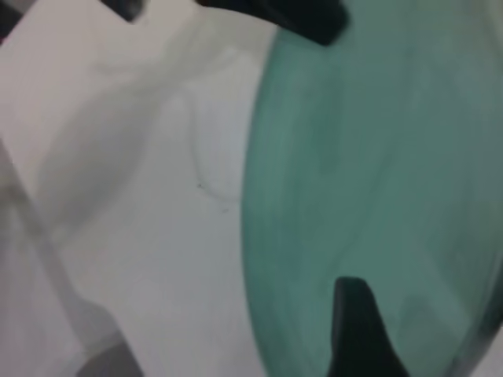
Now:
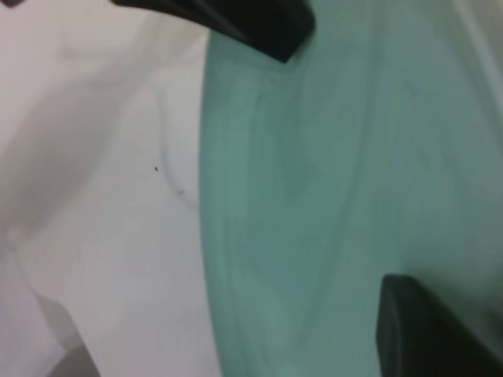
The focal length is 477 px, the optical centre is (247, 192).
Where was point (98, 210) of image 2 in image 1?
[142, 224]
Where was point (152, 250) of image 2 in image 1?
[193, 262]
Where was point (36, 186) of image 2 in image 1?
[81, 199]
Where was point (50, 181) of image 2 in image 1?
[95, 195]
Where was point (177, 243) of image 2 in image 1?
[218, 257]
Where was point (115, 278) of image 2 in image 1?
[157, 288]
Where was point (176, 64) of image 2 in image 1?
[218, 89]
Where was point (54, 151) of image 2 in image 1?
[99, 167]
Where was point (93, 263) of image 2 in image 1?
[136, 273]
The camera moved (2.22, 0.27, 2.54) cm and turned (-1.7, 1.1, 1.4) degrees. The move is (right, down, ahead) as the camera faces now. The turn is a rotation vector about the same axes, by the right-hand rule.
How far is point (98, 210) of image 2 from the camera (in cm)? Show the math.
Same point in image 1: (142, 224)
Lens distortion: small
Corrected for the turn = (142, 224) rotated by (1.7, -1.1, -1.4) degrees = (133, 213)
Disparity in x = 133 - 98 = 35 px
Pixels from centre = 133 - 247 = -114 px
Depth = (focal length · move right - pixels from centre · move ahead) / disparity = (477 · 2.22 - (-114) · 2.54) / 35 = (1058.94 - (-289.56)) / 35 = 1348.5 / 35 = 38.5 cm
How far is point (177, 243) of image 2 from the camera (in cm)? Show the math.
Same point in image 1: (218, 257)
Lens distortion: small
Corrected for the turn = (218, 257) rotated by (1.7, -1.1, -1.4) degrees = (210, 244)
Disparity in x = 210 - 177 = 33 px
Pixels from centre = 210 - 247 = -37 px
Depth = (focal length · move right - pixels from centre · move ahead) / disparity = (477 · 2.22 - (-37) · 2.54) / 33 = (1058.94 - (-93.98)) / 33 = 1152.92 / 33 = 34.9 cm
